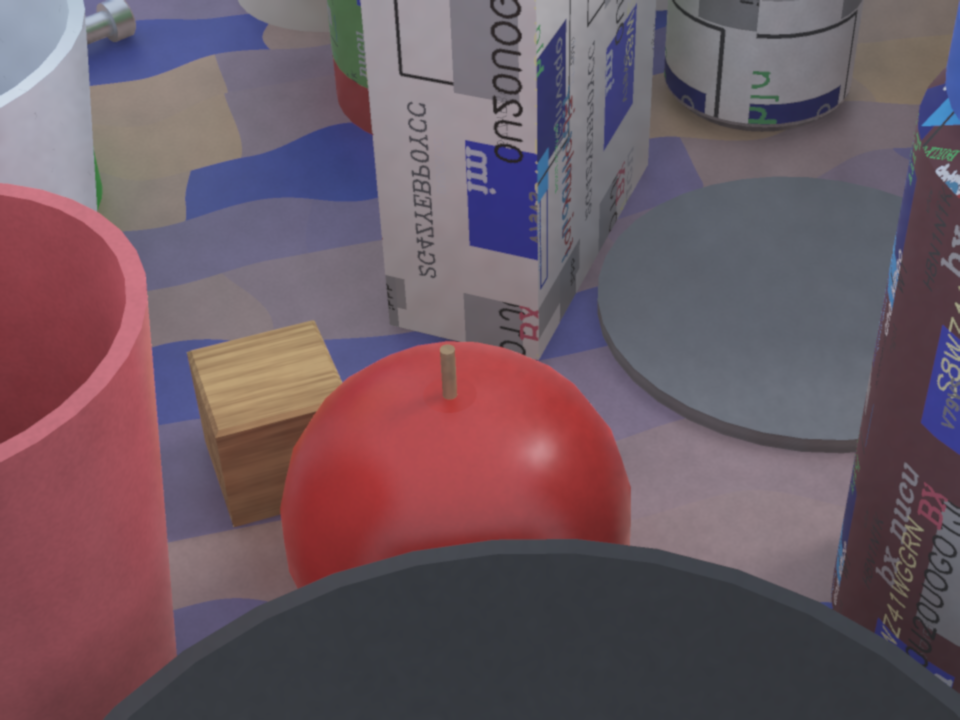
(1) Which one is closer to the lens, the spot at pixel 888,282 or the coaster at 755,306, in this image?
Solution: The spot at pixel 888,282.
(2) Which one is closer to the lens, the spot at pixel 213,457 or the spot at pixel 509,631, in this image?
Solution: The spot at pixel 509,631.
(3) Which one is closer to the lens, the spot at pixel 307,179 or the spot at pixel 288,385, in this image?
Solution: The spot at pixel 288,385.
(4) Which one is closer to the lens, the block at 259,410 or the spot at pixel 633,353, in this image?
Solution: The block at 259,410.
(5) Where along the depth axis is the spot at pixel 475,378, counting from the camera?
Solution: 26.2 cm.
(6) Taking depth into account, what's the distance between the coaster at 755,306 and the block at 259,410?
Solution: 12.5 cm.
